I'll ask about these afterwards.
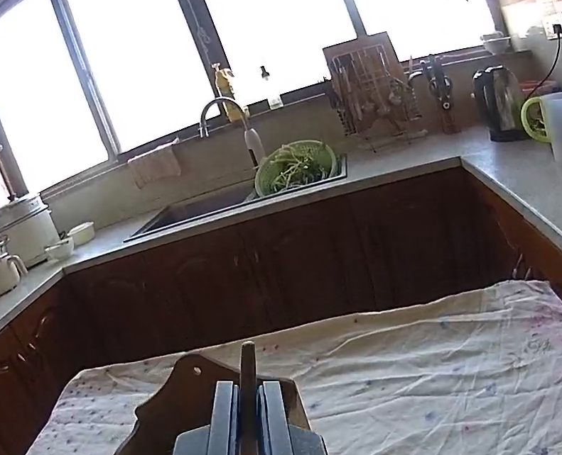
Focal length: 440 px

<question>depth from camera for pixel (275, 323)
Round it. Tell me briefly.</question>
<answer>Approximately 1.5 m.</answer>
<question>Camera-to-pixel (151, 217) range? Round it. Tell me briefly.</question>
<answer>It's about 1.8 m away.</answer>
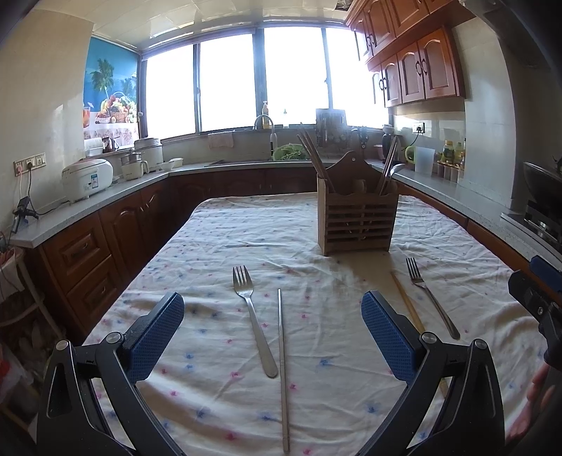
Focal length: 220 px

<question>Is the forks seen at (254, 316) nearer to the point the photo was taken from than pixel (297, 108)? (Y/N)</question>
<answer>Y.</answer>
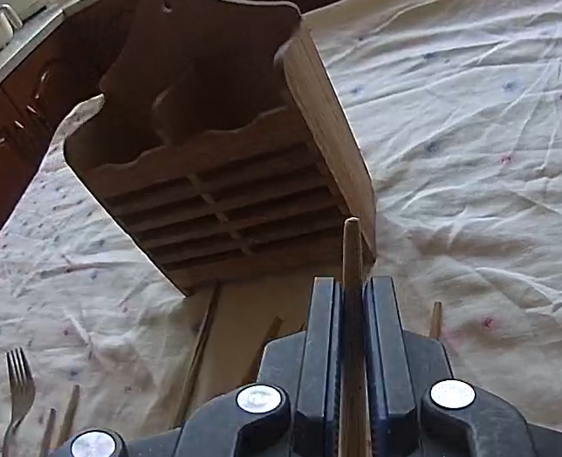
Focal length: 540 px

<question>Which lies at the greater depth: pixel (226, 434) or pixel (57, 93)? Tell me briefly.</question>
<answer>Pixel (57, 93) is the more distant one.</answer>
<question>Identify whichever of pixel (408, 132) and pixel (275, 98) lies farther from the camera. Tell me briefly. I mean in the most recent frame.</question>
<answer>The farther one is pixel (408, 132).</answer>
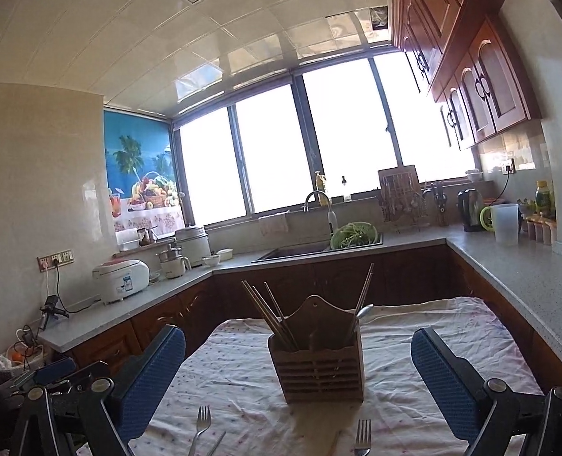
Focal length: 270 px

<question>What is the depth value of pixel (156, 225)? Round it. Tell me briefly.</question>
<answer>It's about 2.2 m away.</answer>
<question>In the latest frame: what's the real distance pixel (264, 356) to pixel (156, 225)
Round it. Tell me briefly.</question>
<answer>Best guess: 2.0 m.</answer>
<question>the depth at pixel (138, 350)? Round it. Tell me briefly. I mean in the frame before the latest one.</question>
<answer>Around 0.4 m.</answer>
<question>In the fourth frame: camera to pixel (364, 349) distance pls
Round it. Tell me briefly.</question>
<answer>It's 0.6 m away.</answer>
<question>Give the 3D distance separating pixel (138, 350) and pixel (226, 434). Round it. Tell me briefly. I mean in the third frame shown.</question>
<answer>About 0.3 m.</answer>
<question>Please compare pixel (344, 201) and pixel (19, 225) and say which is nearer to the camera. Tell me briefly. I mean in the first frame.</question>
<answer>Pixel (344, 201) is nearer the lens.</answer>
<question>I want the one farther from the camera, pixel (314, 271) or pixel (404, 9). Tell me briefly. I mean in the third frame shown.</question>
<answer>Pixel (404, 9), it's more distant.</answer>
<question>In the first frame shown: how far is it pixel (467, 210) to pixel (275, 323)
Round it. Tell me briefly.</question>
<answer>About 0.7 m.</answer>
